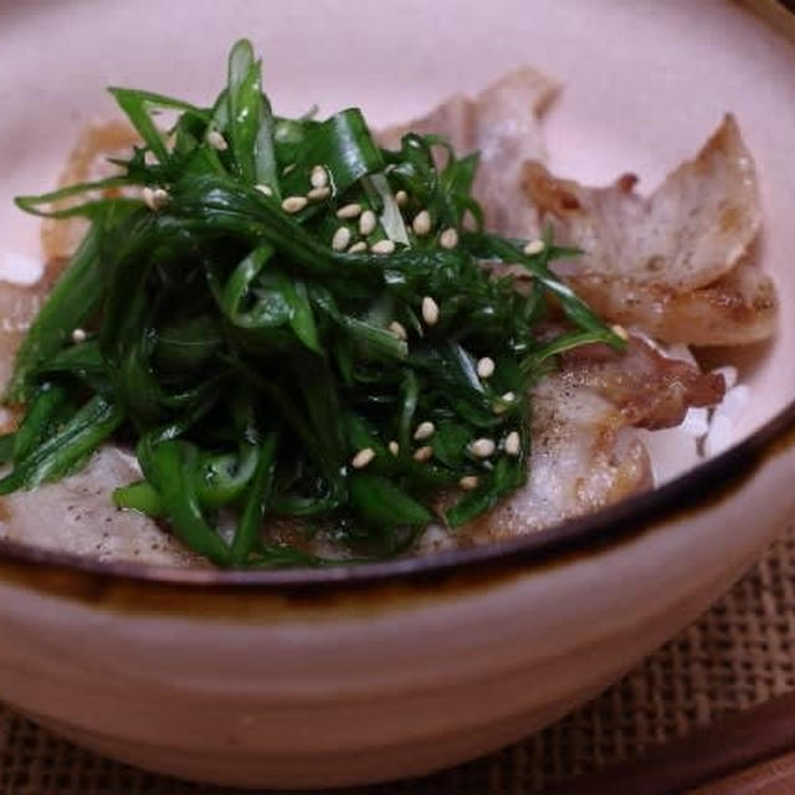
(1) Is the sliced pork strip near [595, 435] nearer to the point the photo was taken from than point [319, 87]? Yes or no?
Solution: Yes.
(2) Given point [336, 399] and point [616, 51], return the one closer to the camera.
Solution: point [336, 399]
(3) Give an estimate of the distance between the green herb garnish near [288, 329] and the sliced pork strip near [595, 435]. I need it in centimeters. Round it. Leave out the unit.
Solution: 4
(4) Say the depth of the green herb garnish. I need it in centimeters. Round it. Leave out the unit.
Solution: 23
(5) Point [616, 51] is how far from point [336, 399], in centimeters? Round it. Leave out the unit.
Solution: 10
(6) Is point [210, 201] less than 10 centimeters out from the lens? Yes or no?
Solution: No.
(7) Determine the distance from point [210, 201] to point [319, 87]. I need it in centimeters. Round it. Leave out the unit.
Solution: 9
